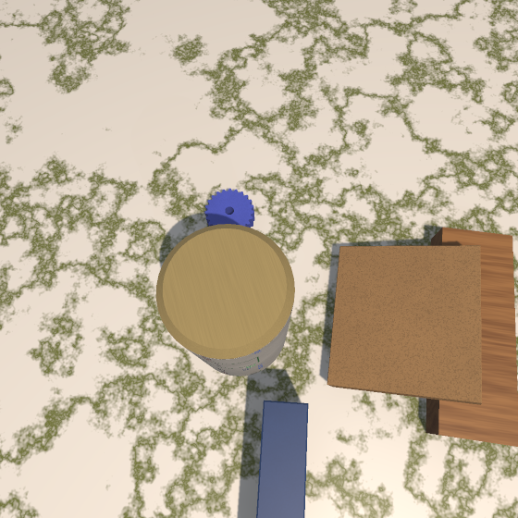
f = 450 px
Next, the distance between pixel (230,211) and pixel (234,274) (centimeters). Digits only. 14.4
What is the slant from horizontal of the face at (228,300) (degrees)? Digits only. 0
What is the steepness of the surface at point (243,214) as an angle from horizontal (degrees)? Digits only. 0
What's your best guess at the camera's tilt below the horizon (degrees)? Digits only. 72
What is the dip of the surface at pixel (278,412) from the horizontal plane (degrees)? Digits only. 0
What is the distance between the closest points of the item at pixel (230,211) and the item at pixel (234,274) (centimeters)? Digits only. 3.6
